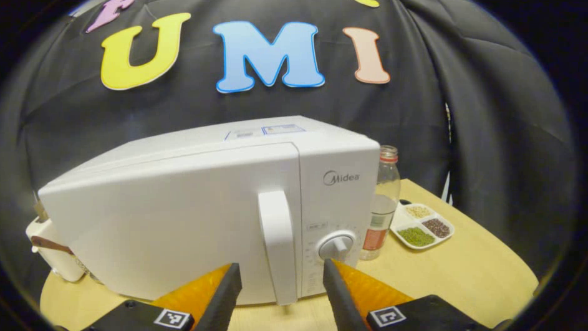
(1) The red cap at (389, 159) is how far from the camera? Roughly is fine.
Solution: 26 cm.
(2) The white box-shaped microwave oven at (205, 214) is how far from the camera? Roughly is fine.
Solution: 14 cm.
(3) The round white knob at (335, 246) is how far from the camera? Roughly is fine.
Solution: 17 cm.
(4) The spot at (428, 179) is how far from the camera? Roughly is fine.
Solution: 82 cm.
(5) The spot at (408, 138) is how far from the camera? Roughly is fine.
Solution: 79 cm.
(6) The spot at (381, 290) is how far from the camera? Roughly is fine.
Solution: 8 cm.
